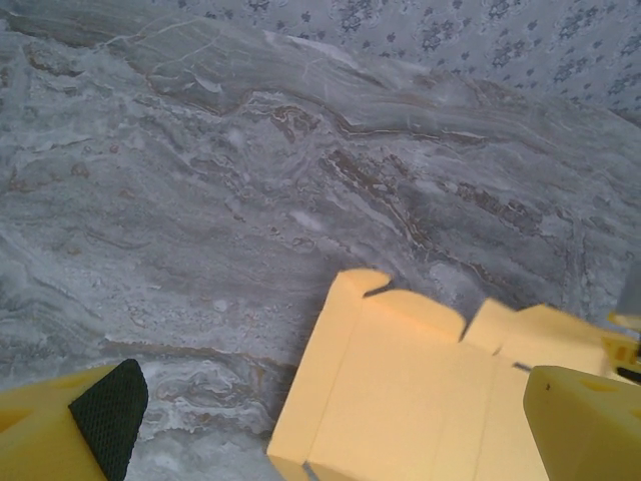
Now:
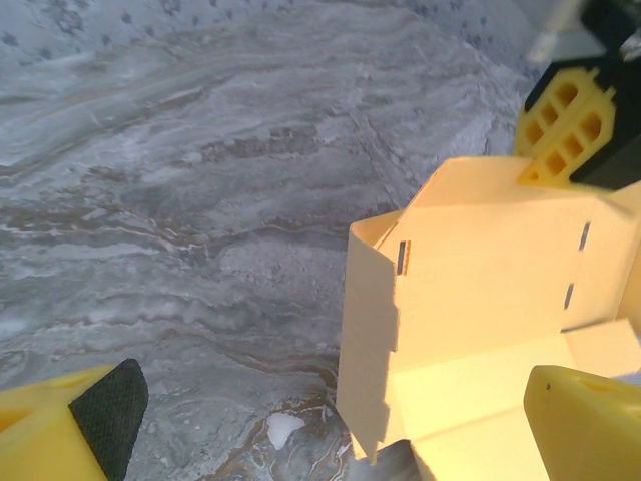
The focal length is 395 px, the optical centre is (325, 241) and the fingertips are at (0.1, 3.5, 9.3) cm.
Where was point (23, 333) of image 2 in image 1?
[318, 232]
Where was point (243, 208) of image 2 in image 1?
[462, 243]
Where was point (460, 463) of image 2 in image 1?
out of view
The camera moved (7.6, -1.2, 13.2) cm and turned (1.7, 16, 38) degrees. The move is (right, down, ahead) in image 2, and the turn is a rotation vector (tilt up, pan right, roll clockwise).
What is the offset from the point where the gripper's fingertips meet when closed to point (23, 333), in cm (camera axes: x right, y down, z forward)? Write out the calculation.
Same point in image 1: (318, 232)
Lens distortion: small
With the camera's turn undone = (318, 232) rotated by (-1.7, -16, -38) degrees = (212, 286)
Disparity in x = 212 - 23 = 189 px
Pixels from centre = 212 - 325 = -113 px
Depth = (focal length * move right - pixels from centre * move ahead) / disparity = (395 * 7.6 - (-113) * 13.2) / 189 = (3002 - (-1491.6)) / 189 = 4493.6 / 189 = 23.8 cm
Right of the camera: about -18.5 cm
Down from the camera: about 5.6 cm
From the fingertips = (right, down, depth) - fingertips = (-18.5, 5.6, 23.8) - (0.1, 3.5, 9.3) = (-18.6, 2.1, 14.5) cm
If I closed now, would that point be between the fingertips? no
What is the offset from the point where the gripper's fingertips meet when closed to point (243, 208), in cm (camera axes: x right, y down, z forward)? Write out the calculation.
Same point in image 1: (462, 243)
Lens distortion: small
With the camera's turn undone = (462, 243) rotated by (-1.7, -16, -38) degrees = (332, 207)
Disparity in x = 332 - 243 = 89 px
Pixels from centre = 332 - 325 = 7 px
Depth = (focal length * move right - pixels from centre * move ahead) / disparity = (395 * 7.6 - 7 * 13.2) / 89 = (3002 - 92.4) / 89 = 2909.6 / 89 = 32.7 cm
Right of the camera = (x - centre x) * depth / focal length = (243 - 325) * 32.7 / 395 = -6.8 cm
Down from the camera = (y - centre y) * depth / focal length = (208 - 241) * 32.7 / 395 = -2.7 cm
From the fingertips = (right, down, depth) - fingertips = (-6.8, -2.7, 32.7) - (0.1, 3.5, 9.3) = (-6.9, -6.2, 23.4) cm
If I closed now, would that point be between the fingertips? no
